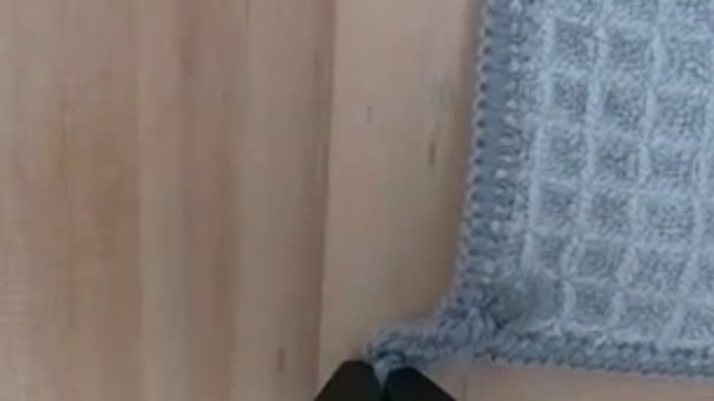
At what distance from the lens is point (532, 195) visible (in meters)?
0.102

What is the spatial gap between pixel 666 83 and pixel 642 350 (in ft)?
0.120

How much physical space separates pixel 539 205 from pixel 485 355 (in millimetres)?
22

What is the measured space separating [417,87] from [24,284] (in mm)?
58

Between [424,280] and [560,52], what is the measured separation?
3.4 centimetres

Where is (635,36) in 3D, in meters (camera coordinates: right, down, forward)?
(0.035, -0.020, 0.099)

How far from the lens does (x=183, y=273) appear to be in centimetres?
9.9

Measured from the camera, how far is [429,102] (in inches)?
3.81

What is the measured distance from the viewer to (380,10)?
0.093 m

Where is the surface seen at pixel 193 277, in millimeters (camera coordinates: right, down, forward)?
(-22, 10, 99)

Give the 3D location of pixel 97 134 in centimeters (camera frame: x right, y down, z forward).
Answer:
(-3.3, -0.8, 9.5)

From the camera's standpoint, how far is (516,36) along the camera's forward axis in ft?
0.320

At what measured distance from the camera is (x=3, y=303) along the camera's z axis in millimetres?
99

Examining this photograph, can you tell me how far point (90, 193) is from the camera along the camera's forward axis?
0.315 feet

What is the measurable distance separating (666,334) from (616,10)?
44 mm

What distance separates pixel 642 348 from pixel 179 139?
0.229ft

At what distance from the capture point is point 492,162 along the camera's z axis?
0.329ft

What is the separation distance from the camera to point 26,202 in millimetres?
96
